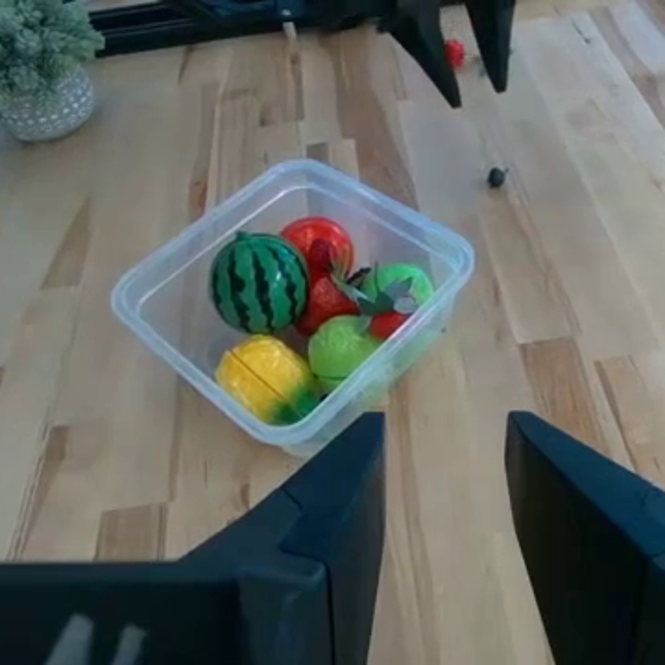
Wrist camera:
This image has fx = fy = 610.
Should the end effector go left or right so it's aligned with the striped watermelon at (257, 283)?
Left
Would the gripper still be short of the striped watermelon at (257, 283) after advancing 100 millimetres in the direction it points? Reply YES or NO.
YES
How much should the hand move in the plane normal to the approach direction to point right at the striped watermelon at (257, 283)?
Left 97 millimetres, down 46 millimetres
